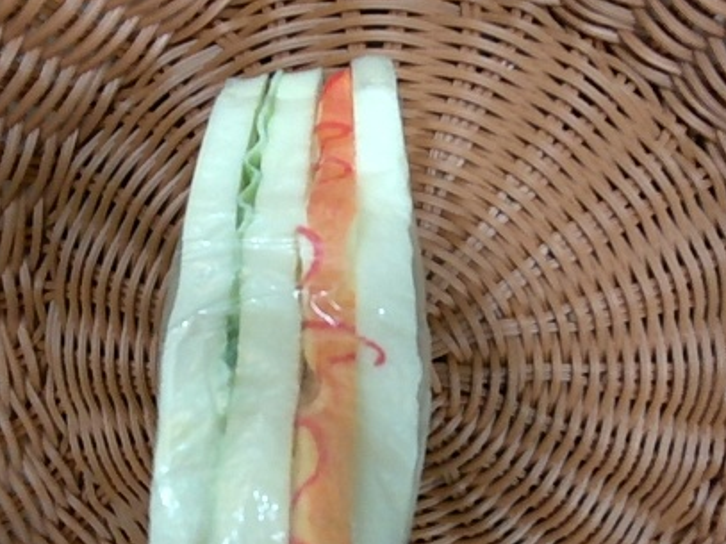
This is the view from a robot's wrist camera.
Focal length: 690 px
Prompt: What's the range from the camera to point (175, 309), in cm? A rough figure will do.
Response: 14 cm.

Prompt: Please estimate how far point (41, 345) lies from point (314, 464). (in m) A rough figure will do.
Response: 0.14 m.

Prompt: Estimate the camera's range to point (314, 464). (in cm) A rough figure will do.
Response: 12 cm.

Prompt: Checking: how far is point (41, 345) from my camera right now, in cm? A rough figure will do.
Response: 22 cm.

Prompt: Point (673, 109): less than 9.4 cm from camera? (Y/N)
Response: N.

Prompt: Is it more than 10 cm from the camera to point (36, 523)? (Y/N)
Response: Y.

